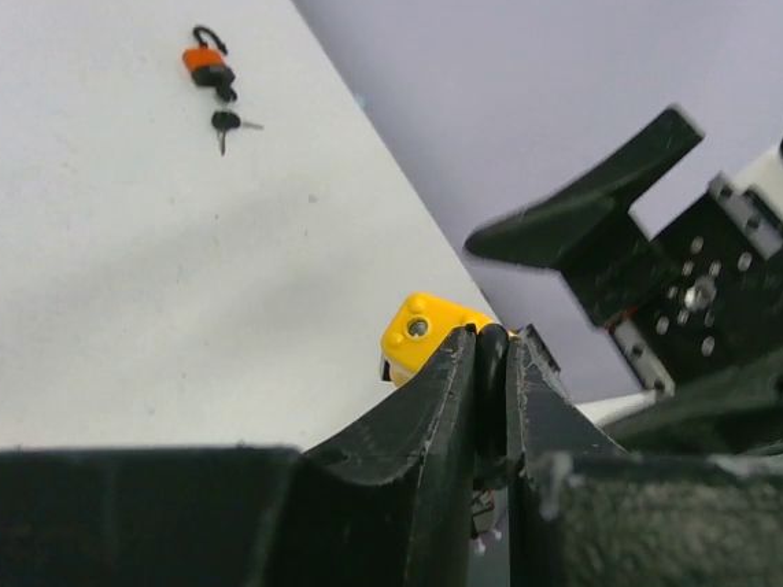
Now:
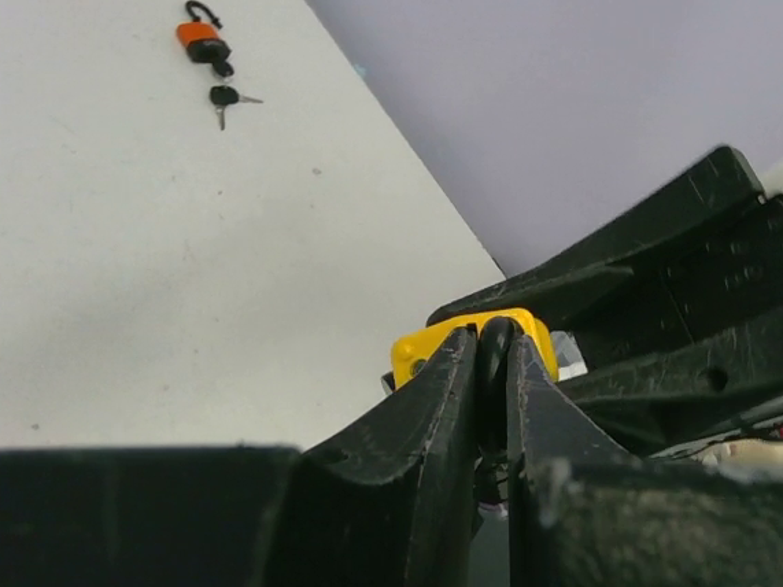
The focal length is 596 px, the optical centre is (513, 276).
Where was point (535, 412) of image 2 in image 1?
on the gripper
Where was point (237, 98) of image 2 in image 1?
[239, 123]
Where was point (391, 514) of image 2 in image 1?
on the gripper
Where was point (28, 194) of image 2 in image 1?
[26, 211]
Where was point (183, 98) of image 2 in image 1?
[185, 121]
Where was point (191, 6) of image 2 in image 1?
[199, 31]
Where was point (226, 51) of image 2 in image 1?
[231, 77]
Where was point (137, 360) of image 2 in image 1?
[125, 382]
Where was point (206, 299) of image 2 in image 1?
[197, 323]
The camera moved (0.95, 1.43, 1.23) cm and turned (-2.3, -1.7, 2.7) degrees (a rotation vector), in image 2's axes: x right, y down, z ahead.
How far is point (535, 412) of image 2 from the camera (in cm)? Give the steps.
In image 1: it moves with the camera, so can't triangulate
Estimated depth: about 9.2 cm
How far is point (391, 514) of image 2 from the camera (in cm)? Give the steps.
In image 1: it moves with the camera, so can't triangulate
Estimated depth: about 4.7 cm
